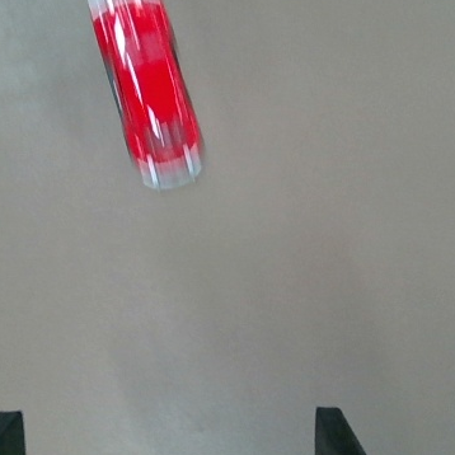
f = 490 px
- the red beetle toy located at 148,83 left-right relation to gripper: left
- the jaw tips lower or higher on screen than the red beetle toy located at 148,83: lower
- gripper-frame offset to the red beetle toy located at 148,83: 2.3 cm to the left, then 14.0 cm up, then 14.1 cm forward
